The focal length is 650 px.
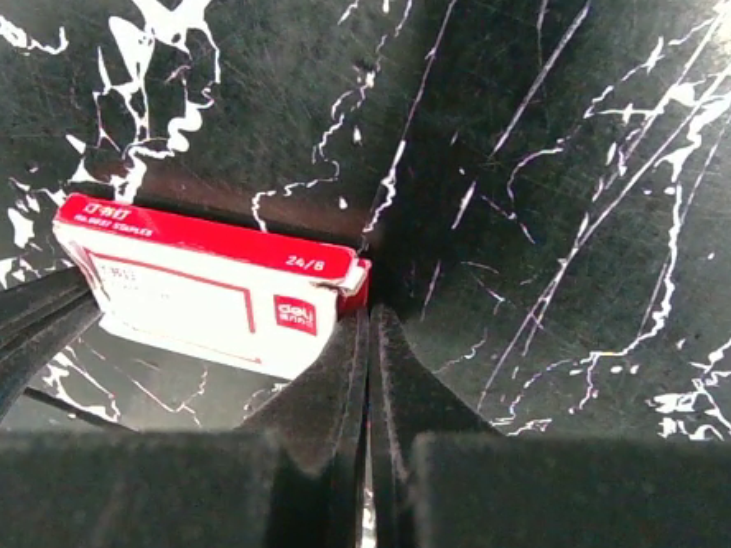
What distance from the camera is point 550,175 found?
112mm

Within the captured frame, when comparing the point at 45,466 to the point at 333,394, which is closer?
the point at 45,466

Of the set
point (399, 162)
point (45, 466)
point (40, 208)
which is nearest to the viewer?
point (45, 466)

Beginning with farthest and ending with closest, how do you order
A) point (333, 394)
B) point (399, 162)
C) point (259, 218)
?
point (259, 218), point (399, 162), point (333, 394)

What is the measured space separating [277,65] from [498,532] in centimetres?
9.8

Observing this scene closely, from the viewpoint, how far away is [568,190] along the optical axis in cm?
11.3

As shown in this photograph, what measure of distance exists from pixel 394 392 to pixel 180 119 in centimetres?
7.2

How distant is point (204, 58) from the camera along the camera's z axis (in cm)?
11.7

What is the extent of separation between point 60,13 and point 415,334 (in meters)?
0.100

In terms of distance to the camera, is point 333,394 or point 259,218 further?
point 259,218

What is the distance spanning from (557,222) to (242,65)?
6.4cm

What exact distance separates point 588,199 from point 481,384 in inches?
2.40

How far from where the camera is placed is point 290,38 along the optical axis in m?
0.108

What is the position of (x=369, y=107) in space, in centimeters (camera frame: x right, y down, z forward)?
(0.1, -3.0, 11.4)

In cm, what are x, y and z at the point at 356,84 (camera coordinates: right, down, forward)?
(-0.2, -3.3, 11.1)

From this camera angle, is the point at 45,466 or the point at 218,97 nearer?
the point at 45,466

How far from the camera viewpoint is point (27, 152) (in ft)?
0.488

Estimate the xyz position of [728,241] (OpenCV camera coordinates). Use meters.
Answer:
(0.063, -0.006, 0.110)

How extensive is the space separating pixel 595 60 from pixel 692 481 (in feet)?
0.257

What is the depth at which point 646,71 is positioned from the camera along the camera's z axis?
9.5 centimetres

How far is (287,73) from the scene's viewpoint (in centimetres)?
11.4

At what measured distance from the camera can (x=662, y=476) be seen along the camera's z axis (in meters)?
0.033

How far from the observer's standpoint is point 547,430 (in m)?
0.163
